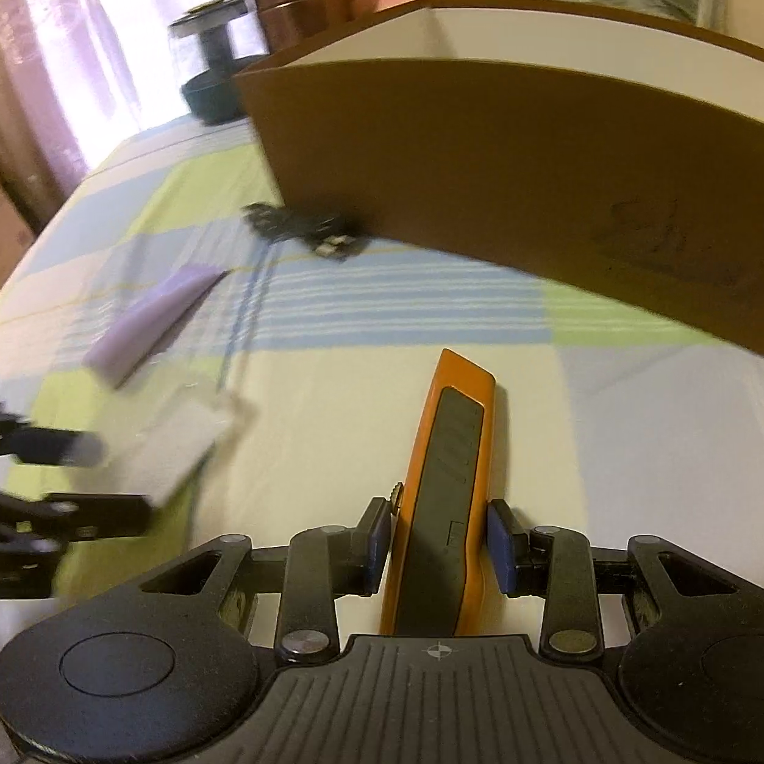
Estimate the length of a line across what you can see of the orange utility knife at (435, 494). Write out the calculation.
Actual span: about 2.6 cm
Edges: (403, 490), (486, 502)
Span in the image = sqrt((486 - 403)^2 + (502 - 490)^2) = 84 px
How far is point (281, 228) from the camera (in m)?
0.276
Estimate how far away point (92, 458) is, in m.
0.188
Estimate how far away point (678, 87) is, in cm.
27.5
